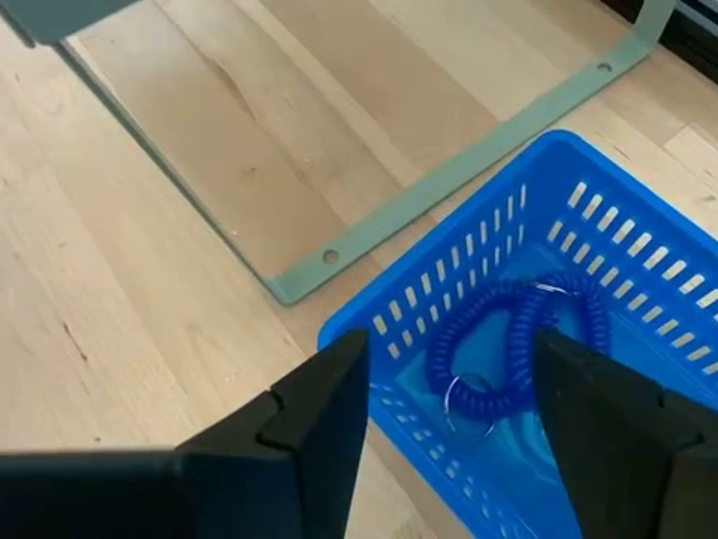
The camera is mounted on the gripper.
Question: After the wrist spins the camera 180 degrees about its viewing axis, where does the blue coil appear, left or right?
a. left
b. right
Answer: a

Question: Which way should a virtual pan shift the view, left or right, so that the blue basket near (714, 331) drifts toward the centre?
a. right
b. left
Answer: a

